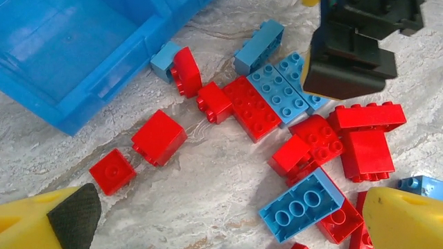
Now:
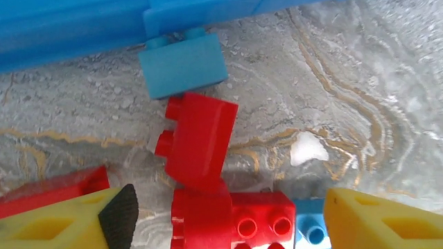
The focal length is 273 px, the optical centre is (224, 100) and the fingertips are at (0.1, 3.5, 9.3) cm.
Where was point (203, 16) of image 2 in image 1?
[162, 36]
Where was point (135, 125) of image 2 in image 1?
[167, 98]
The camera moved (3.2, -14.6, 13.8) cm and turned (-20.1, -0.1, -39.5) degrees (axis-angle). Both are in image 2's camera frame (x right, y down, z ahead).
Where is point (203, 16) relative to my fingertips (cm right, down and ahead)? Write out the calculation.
In image 1: (162, 36)
Lens distortion: small
With the camera's turn undone = (162, 36) rotated by (20.1, 0.1, 39.5) degrees = (252, -103)
Parallax in y = -103 - 16 = -119 px
Pixels from centre = -103 - 100 = -203 px
Depth = (focal length * move down - pixels from centre * move ahead) / parallax = (273 * (-14.6) - (-203) * 13.8) / (-119) = (-3985.8 - (-2801.4)) / (-119) = -1184.4 / (-119) = 10.0 cm
Right of the camera = (x - centre x) * depth / focal length = (203 - 224) * 10.0 / 273 = -0.8 cm
Down from the camera = (y - centre y) * depth / focal length = (16 - 100) * 10.0 / 273 = -3.1 cm
From the fingertips = (right, down, depth) - fingertips = (-0.8, -3.1, 10.0) - (0.1, 3.5, 9.3) = (-0.9, -6.6, 0.7) cm
Between the fingers? no
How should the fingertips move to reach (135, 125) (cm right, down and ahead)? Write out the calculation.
In image 1: (167, 98)
Lens distortion: small
With the camera's turn undone = (167, 98) rotated by (20.1, 0.1, 39.5) degrees = (212, -35)
Parallax in y = -35 - 125 = -160 px
Pixels from centre = -35 - 100 = -135 px
Depth = (focal length * move down - pixels from centre * move ahead) / parallax = (273 * (-14.6) - (-135) * 13.8) / (-160) = (-3985.8 - (-1863)) / (-160) = -2122.8 / (-160) = 13.3 cm
Right of the camera = (x - centre x) * depth / focal length = (135 - 224) * 13.3 / 273 = -4.3 cm
Down from the camera = (y - centre y) * depth / focal length = (125 - 100) * 13.3 / 273 = 1.2 cm
From the fingertips = (right, down, depth) - fingertips = (-4.3, 1.2, 13.3) - (0.1, 3.5, 9.3) = (-4.4, -2.3, 4.0) cm
Between the fingers? no
